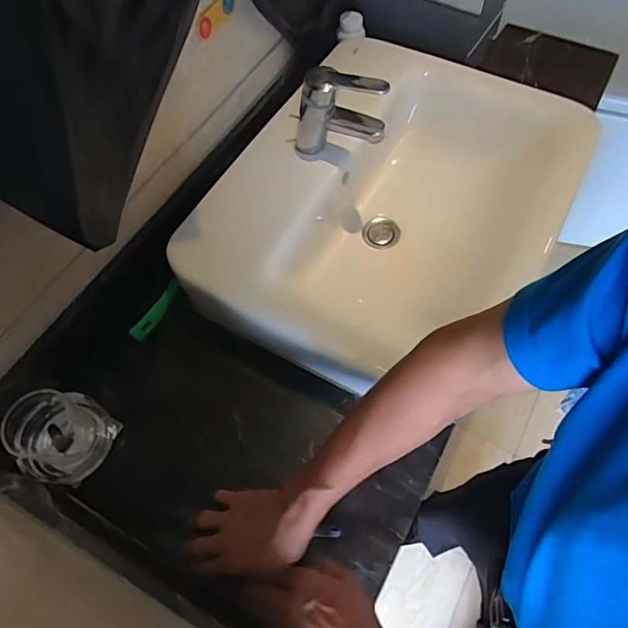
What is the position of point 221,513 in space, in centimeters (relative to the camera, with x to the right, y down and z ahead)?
(-10.1, 21.7, 50.5)

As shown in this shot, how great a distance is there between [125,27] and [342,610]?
1.801 feet

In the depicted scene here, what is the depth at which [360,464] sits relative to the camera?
422mm

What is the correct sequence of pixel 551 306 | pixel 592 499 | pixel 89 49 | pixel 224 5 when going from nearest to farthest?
pixel 592 499, pixel 551 306, pixel 89 49, pixel 224 5

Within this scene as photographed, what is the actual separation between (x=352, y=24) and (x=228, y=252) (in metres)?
0.483

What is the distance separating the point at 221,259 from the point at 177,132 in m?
0.174

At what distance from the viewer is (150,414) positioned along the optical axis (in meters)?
0.626

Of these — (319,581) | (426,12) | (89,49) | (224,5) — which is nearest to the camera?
(89,49)

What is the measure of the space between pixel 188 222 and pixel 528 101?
50.8cm

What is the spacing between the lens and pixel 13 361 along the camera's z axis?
1.769ft

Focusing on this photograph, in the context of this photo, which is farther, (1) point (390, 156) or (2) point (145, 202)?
(1) point (390, 156)

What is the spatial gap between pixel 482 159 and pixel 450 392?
467 millimetres

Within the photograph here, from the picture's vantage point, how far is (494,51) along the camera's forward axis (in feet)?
2.992

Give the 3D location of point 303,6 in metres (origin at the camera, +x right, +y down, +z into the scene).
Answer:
(-0.014, -0.407, 0.617)

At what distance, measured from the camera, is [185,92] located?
59.5 centimetres

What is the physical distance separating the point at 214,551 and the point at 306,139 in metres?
0.532

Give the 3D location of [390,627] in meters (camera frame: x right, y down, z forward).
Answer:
(0.182, 0.743, 1.096)

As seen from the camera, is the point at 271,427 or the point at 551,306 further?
the point at 271,427

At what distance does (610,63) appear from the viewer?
826mm

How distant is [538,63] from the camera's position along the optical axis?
83.6 centimetres

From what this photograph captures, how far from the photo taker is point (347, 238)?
748 mm

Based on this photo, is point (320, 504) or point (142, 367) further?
point (142, 367)

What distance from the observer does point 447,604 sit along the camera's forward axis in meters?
1.095
